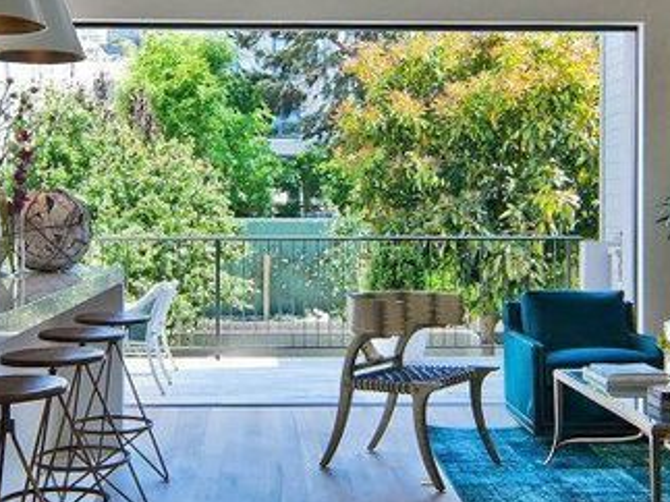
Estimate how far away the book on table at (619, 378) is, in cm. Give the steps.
Edge pixels: (584, 378), (667, 378)
Physical size: about 33.0 cm
Apparent size = 667 - 584 = 83 px
Focal length: about 1060 px
Depth = focal length * physical size / apparent size = 1060 * 33.0 / 83 = 421.4 cm
